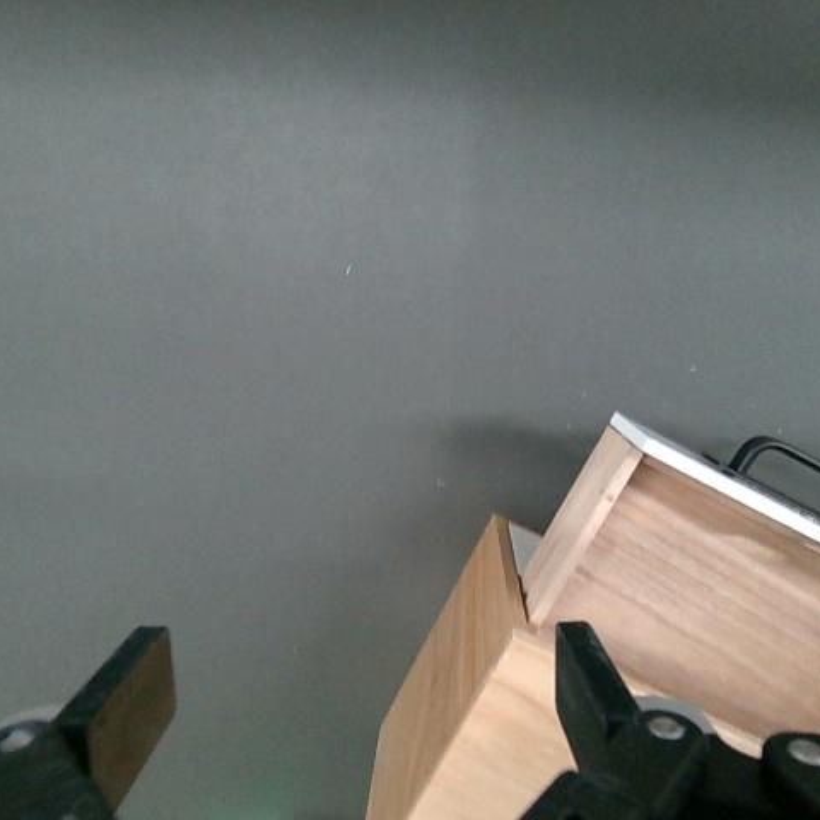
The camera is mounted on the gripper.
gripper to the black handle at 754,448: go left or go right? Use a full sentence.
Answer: Horizontally, the black handle at 754,448 is offset from the gripper to the right.
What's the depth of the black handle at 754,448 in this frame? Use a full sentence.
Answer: The black handle at 754,448 lies at roughly 41.8cm from the camera.
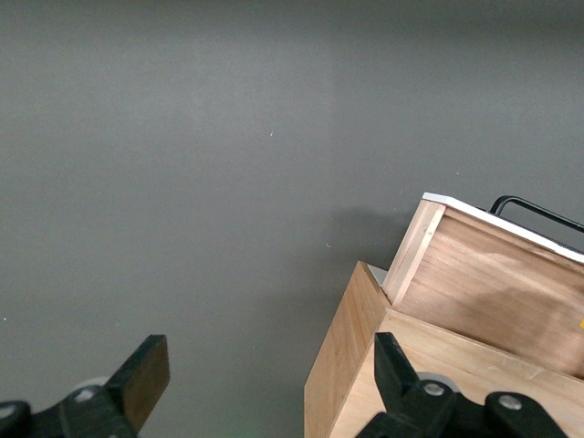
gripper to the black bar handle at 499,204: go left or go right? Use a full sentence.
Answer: Horizontally, the black bar handle at 499,204 is offset from the gripper to the right.
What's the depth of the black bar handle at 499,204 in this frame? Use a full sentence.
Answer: The black bar handle at 499,204 lies at roughly 41.9cm from the camera.
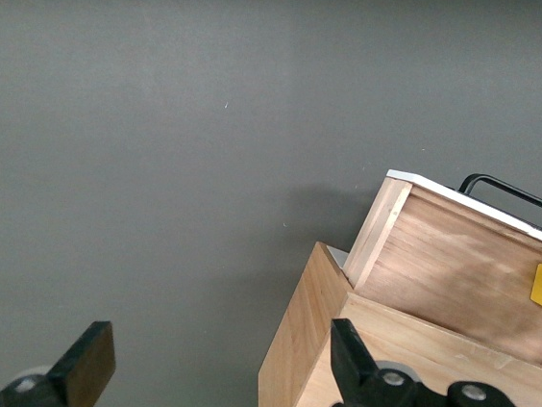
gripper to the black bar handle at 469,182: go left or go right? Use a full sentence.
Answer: Horizontally, the black bar handle at 469,182 is offset from the gripper to the right.
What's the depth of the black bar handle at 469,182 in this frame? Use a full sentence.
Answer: The black bar handle at 469,182 lies at roughly 41.5cm from the camera.
